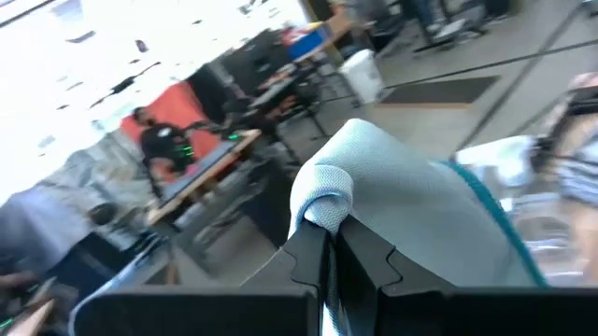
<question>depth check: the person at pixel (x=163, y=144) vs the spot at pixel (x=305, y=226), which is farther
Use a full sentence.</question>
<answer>Between the person at pixel (x=163, y=144) and the spot at pixel (x=305, y=226), the more distant from the lens is the person at pixel (x=163, y=144).</answer>
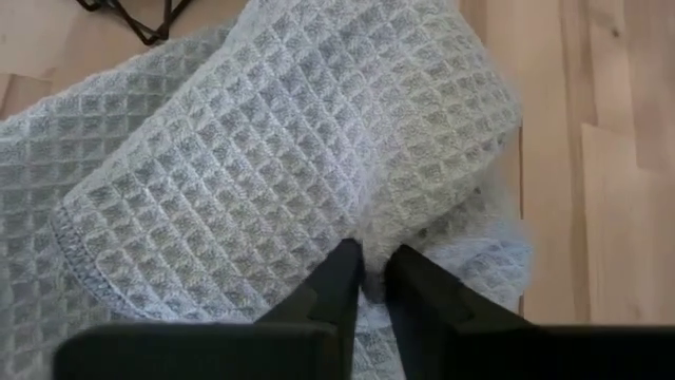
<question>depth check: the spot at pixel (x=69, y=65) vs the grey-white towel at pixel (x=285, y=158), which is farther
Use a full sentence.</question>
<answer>Between the spot at pixel (x=69, y=65) and the grey-white towel at pixel (x=285, y=158), the more distant from the lens is the spot at pixel (x=69, y=65).</answer>
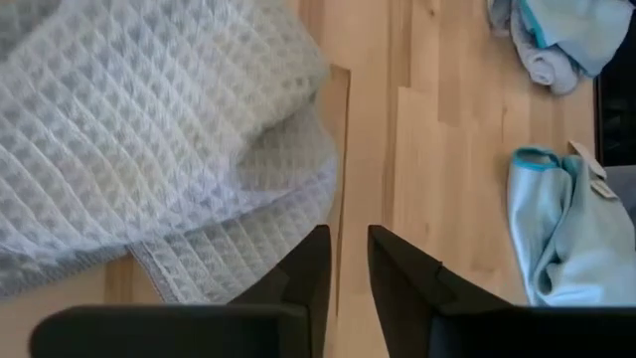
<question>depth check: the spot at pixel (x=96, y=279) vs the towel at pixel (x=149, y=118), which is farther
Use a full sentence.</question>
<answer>Between the spot at pixel (x=96, y=279) and the towel at pixel (x=149, y=118), the more distant from the lens is the spot at pixel (x=96, y=279).</answer>
